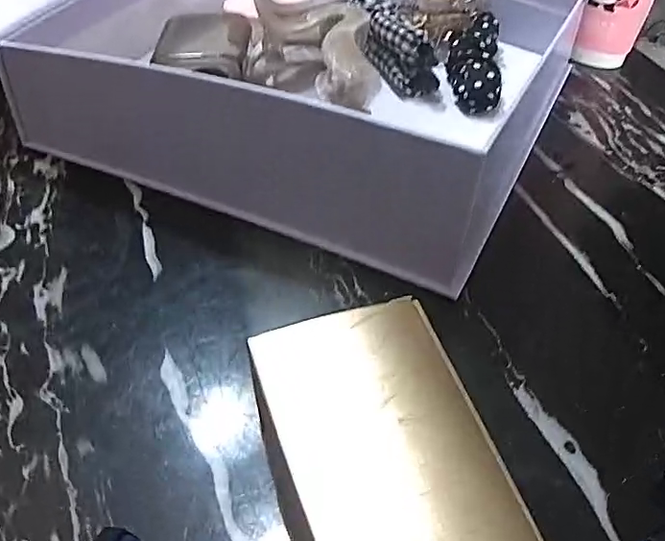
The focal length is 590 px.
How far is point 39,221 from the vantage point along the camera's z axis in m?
0.22

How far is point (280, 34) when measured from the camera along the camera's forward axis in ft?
0.86

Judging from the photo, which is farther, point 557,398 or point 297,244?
point 297,244

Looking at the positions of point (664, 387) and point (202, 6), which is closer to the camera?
point (664, 387)

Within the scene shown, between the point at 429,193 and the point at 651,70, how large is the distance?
0.941 feet

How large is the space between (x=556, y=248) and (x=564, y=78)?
15.2cm

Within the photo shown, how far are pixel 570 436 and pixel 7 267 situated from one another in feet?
0.69

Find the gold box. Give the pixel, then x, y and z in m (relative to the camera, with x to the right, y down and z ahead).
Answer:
[423, 531], at (0.017, 0.051, 0.106)

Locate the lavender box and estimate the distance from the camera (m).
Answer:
[289,137], 0.186 m

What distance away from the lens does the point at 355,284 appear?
20.1 centimetres

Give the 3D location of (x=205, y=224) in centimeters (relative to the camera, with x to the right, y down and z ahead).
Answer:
(-4.8, -1.8, 22.1)

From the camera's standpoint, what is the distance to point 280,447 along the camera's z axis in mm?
120

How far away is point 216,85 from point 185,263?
6.4 cm

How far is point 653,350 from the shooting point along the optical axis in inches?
7.27

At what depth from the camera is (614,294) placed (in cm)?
20.2

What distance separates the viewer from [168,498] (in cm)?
14.7

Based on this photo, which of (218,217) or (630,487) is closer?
(630,487)

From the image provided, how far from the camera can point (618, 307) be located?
19.8 centimetres

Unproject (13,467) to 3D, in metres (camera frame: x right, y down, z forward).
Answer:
(-0.097, 0.054, 0.151)
